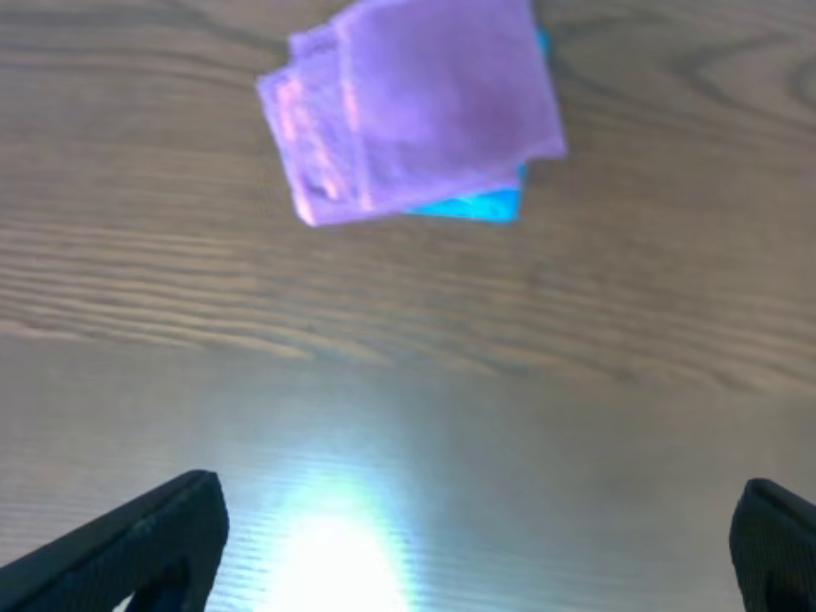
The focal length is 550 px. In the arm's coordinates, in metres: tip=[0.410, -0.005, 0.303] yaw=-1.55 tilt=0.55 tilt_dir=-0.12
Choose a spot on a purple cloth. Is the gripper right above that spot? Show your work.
Purple cloth: at (422, 102)
Where the gripper would land: (436, 390)
Gap right in the picture ≈ -0.013 m
Gap up in the picture ≈ 0.174 m
Picture right, in the arm's axes = (cos(yaw), sin(yaw)) = (cos(-1.55), sin(-1.55)) = (0.021, -1.000)
Picture up, in the arm's axes = (-sin(yaw), cos(yaw)) = (1.000, 0.021)
Move = gap right × picture right + gap up × picture up = -0.013 × (0.021, -1.000) + 0.174 × (1.000, 0.021) = (0.174, 0.017) m
New position = tip + move = (0.410, -0.005) + (0.174, 0.017) = (0.584, 0.012) m
Distance to move = √(0.174² + 0.017²) = 0.175 m
Lined up (within 0.02 m)? 0.175 ≥ 0.02, so no
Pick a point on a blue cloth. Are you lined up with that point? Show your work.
Blue cloth: at (471, 209)
Where the gripper would land: (436, 390)
Gap right in the picture ≈ 0.023 m
Gap up in the picture ≈ 0.131 m
Picture right, in the arm's axes = (cos(yaw), sin(yaw)) = (cos(-1.55), sin(-1.55)) = (0.021, -1.000)
Picture up, in the arm's axes = (-sin(yaw), cos(yaw)) = (1.000, 0.021)
Move = gap right × picture right + gap up × picture up = 0.023 × (0.021, -1.000) + 0.131 × (1.000, 0.021) = (0.131, -0.020) m
New position = tip + move = (0.410, -0.005) + (0.131, -0.020) = (0.541, -0.025) m
Distance to move = √(0.131² + (-0.020)²) = 0.133 m
Lined up (within 0.02 m)? 0.133 ≥ 0.02, so no
